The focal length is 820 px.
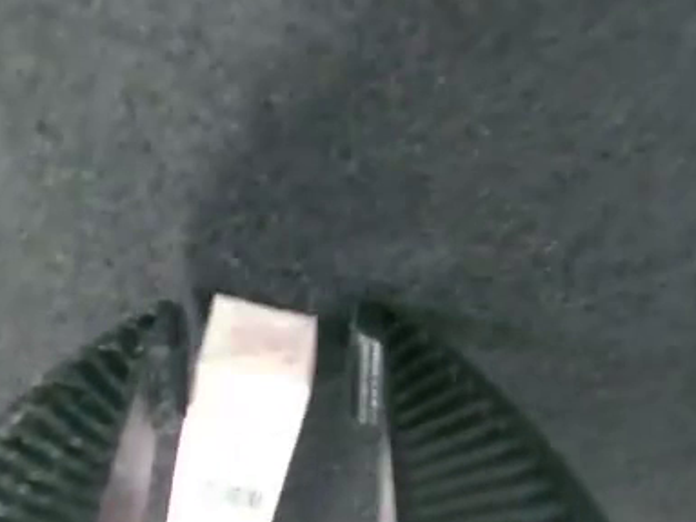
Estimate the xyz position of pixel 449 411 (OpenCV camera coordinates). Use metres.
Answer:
(0.012, 0.018, 0.104)

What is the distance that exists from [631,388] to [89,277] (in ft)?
0.266

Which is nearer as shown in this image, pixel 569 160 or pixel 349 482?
pixel 569 160

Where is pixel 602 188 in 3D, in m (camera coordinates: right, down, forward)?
(0.031, -0.009, 0.106)

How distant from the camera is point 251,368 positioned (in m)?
0.115

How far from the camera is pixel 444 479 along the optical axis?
9.4 centimetres

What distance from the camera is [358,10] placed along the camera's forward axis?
93 millimetres

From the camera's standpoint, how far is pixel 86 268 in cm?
11.9

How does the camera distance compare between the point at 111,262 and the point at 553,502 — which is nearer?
the point at 553,502

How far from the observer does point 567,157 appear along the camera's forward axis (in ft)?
0.340

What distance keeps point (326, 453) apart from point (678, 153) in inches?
2.89

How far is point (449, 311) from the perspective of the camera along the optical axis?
0.120 metres

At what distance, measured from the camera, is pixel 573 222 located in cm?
11.0

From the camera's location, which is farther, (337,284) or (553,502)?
(337,284)

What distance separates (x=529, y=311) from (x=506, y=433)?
0.077 feet

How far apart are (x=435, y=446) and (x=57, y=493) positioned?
4.3 centimetres

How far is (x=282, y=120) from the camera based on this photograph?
10.2 cm

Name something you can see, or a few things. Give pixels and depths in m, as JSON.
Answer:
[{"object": "pale block", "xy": [233, 455], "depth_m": 0.124}]
